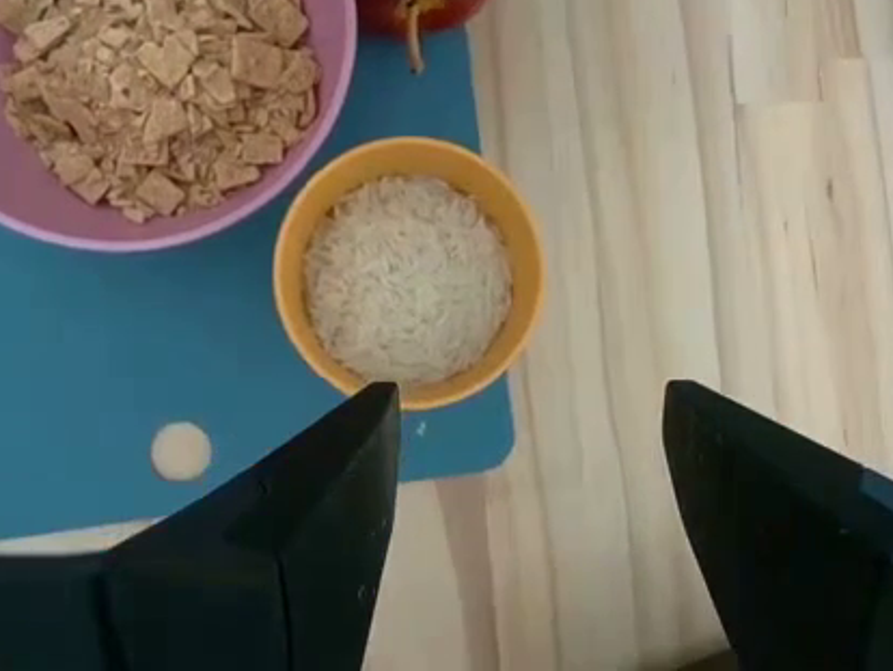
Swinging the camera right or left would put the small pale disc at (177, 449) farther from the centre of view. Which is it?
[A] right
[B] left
[A]

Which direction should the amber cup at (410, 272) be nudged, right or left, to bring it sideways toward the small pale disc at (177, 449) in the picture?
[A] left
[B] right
[A]

